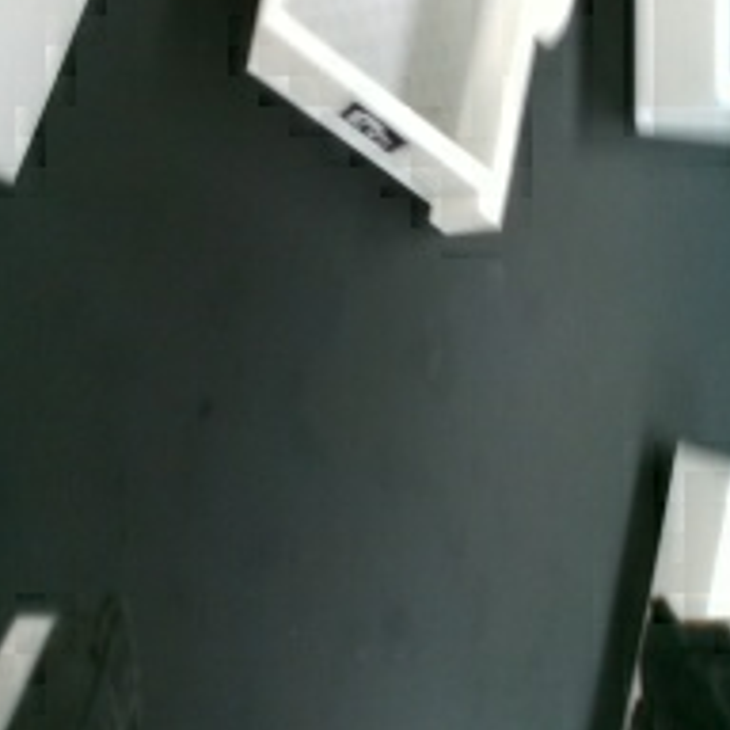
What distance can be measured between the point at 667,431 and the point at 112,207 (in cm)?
23.8

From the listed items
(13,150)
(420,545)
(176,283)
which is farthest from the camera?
(420,545)

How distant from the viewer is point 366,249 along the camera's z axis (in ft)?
0.76

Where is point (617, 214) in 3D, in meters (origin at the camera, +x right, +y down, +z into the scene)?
(0.109, -0.037, 0.262)

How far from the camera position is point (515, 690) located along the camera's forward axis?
0.848 ft

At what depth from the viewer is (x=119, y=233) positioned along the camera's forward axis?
0.20 meters

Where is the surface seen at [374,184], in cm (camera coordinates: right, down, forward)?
(0.4, -3.9, 23.0)

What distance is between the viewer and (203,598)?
219 mm

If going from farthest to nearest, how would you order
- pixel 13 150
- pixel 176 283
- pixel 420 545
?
pixel 420 545 > pixel 176 283 > pixel 13 150

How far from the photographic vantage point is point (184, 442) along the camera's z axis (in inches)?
8.42

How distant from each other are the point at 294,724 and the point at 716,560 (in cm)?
17.4

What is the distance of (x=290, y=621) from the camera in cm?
22.9

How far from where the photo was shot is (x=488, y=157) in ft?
0.67

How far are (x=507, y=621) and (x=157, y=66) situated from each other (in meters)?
0.18

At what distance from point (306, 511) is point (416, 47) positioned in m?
0.11

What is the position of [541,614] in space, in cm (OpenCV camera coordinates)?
(7.6, 6.0, 26.0)

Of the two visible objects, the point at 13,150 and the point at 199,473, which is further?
the point at 199,473

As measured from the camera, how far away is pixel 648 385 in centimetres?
27.0

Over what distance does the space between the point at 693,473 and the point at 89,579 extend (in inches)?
9.66

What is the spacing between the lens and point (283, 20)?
0.573 ft

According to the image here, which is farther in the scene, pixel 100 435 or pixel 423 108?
pixel 423 108

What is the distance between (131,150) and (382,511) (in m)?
0.12

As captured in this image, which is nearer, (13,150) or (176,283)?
(13,150)
